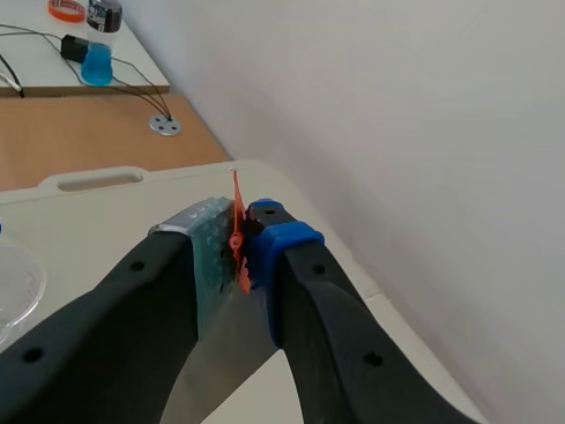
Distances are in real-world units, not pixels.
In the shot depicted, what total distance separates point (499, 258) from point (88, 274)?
0.521 m

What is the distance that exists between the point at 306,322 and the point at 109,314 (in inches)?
1.35

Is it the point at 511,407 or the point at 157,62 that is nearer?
the point at 511,407

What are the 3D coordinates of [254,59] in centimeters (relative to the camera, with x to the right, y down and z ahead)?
(-5.7, -31.0, 91.4)

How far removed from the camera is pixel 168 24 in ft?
3.721

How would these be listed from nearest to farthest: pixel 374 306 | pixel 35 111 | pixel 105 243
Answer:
pixel 105 243
pixel 374 306
pixel 35 111

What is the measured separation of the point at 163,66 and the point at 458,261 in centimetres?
90.5

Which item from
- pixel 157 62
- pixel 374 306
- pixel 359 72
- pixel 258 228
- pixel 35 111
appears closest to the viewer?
pixel 258 228

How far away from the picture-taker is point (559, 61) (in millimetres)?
516

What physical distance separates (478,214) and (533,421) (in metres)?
0.301

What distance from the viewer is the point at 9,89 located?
0.917 metres

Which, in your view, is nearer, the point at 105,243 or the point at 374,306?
the point at 105,243

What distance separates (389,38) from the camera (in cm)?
67.5

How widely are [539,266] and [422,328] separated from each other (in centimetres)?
22.6

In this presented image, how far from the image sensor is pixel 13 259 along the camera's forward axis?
1.203 ft

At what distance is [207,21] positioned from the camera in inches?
39.65

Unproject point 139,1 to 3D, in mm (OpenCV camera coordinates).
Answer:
(-392, -576, 1222)

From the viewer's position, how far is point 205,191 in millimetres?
608

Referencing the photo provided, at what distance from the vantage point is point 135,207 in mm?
544

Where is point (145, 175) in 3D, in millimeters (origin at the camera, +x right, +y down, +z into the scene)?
(-179, -48, 589)

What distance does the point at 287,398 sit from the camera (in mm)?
447

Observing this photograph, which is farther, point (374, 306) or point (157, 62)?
point (157, 62)
